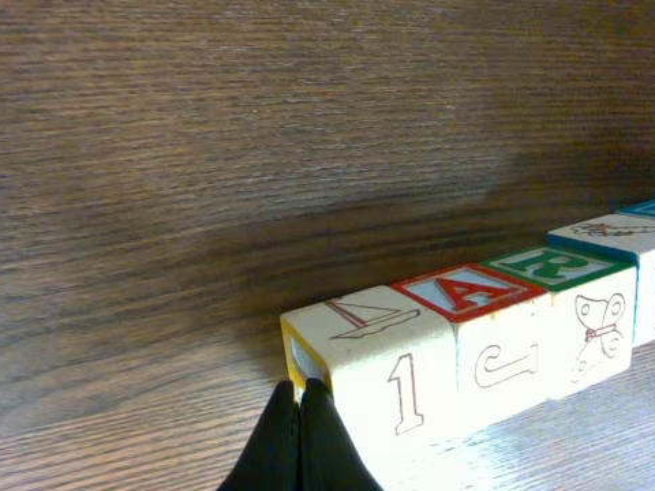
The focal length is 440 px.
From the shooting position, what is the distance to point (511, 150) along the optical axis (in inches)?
5.32

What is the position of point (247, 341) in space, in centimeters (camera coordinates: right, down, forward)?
(-2.1, 2.5, 11.3)

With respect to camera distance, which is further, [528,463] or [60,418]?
[528,463]

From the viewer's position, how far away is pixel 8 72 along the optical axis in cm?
8.2

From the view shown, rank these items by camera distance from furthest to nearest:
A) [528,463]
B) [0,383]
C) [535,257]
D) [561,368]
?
[528,463] > [535,257] > [561,368] > [0,383]

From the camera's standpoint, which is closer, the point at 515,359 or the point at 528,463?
the point at 515,359

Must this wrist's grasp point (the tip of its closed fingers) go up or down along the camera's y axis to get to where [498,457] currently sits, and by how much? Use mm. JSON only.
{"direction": "down", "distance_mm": 42}

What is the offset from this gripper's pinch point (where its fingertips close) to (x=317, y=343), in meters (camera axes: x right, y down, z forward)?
(0.003, -0.012, 0.003)

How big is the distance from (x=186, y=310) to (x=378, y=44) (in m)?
0.08

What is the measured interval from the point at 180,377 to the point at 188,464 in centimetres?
2.5

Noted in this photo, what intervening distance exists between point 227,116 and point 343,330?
0.06 meters

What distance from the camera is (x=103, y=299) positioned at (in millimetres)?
97

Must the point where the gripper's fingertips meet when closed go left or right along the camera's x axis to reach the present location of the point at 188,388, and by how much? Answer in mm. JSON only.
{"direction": "left", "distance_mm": 29}

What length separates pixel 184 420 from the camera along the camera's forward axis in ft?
0.36

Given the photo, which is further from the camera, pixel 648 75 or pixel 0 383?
pixel 648 75

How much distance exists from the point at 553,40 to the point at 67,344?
0.15 meters

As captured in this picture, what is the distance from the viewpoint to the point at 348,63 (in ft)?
0.36

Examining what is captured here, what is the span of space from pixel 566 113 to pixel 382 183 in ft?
0.22

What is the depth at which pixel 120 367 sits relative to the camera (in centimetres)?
10.2

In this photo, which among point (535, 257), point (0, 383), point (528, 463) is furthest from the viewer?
point (528, 463)

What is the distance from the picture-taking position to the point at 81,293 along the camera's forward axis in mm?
95

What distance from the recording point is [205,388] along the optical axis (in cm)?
11.1

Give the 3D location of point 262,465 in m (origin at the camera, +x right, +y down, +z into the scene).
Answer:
(-0.009, 0.030, 0.060)

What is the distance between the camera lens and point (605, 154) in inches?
5.97

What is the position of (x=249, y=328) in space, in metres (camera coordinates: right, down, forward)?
(-0.020, 0.021, 0.113)

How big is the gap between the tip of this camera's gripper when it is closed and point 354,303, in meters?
0.03

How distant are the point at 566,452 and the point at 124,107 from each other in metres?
0.19
